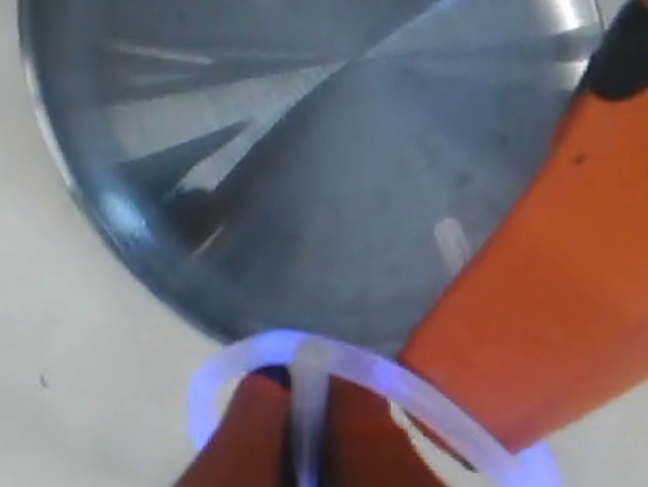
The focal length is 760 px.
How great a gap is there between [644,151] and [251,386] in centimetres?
7.5

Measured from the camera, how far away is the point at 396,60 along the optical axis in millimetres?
335

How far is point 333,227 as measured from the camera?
12.32 inches

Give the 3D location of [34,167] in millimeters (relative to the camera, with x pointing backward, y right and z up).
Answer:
(-259, -99, 26)

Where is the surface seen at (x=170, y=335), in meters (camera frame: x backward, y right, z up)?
(-0.276, -0.056, -0.033)

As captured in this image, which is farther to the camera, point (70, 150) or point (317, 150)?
point (317, 150)

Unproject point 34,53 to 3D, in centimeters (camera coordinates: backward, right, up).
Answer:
(-24.7, -9.5, 6.2)

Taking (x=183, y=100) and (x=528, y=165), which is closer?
(x=183, y=100)

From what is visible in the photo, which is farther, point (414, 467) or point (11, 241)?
point (11, 241)

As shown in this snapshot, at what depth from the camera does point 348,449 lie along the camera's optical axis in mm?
90

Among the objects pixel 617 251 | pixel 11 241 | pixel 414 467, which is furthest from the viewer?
pixel 11 241

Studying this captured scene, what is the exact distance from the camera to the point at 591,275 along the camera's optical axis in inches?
5.32

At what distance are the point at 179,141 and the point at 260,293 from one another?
2.60 inches

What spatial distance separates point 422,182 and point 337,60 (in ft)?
0.21

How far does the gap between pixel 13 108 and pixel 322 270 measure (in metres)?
0.13

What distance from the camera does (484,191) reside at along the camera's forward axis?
13.74 inches

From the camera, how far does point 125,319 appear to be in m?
0.27

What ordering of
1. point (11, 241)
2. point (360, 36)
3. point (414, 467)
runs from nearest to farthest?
1. point (414, 467)
2. point (11, 241)
3. point (360, 36)

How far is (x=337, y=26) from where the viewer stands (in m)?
0.32

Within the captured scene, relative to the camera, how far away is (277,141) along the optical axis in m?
0.30

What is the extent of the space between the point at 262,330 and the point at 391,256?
68mm

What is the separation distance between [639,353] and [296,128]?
19.6 centimetres

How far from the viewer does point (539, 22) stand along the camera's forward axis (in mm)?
362
